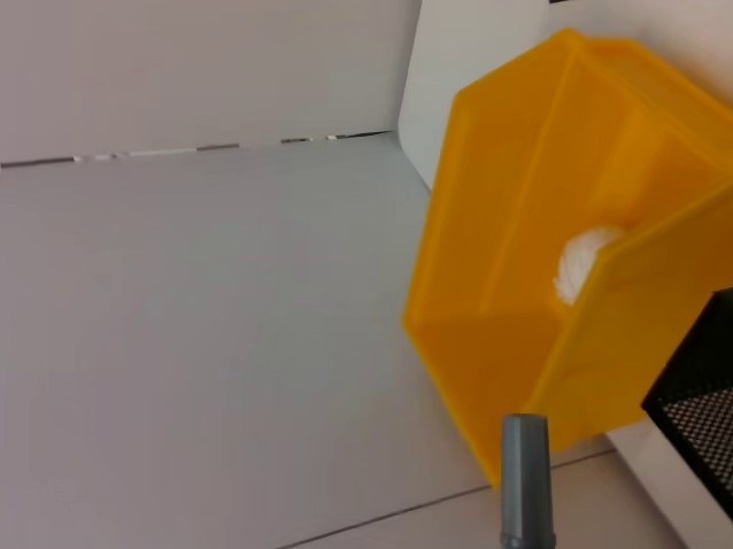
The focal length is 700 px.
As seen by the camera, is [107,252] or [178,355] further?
[107,252]

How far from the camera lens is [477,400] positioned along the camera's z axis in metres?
0.45

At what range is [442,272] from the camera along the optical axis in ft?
1.53

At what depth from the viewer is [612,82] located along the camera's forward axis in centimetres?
35.9

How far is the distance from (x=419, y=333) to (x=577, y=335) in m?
0.17

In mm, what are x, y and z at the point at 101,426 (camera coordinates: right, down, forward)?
(-173, 100, 459)

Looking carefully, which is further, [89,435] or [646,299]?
[89,435]

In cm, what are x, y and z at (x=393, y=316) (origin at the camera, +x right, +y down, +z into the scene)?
(2.2, 3.4, 56.8)

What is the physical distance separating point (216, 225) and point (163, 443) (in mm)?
219

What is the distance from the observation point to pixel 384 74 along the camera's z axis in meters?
0.71

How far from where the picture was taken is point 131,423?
1.523 ft

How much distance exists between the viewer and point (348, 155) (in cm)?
72.2

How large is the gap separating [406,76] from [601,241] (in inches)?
14.58

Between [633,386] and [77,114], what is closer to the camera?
[633,386]

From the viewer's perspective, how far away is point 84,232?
0.58 m

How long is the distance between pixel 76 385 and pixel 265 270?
173mm

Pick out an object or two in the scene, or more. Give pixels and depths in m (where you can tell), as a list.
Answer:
- pen holder [699, 400]: 0.308 m
- glue [524, 481]
- trash can [517, 287]: 0.503 m

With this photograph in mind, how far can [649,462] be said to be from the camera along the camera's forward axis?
0.46 m
